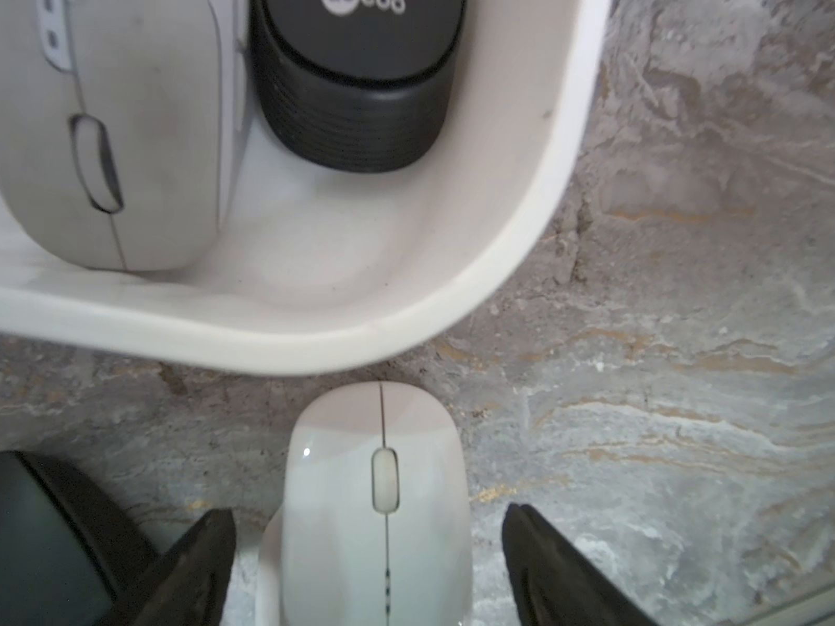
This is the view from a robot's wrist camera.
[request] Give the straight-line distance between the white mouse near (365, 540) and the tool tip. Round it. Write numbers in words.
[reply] one centimetre
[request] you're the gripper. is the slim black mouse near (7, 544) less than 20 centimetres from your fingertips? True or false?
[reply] true
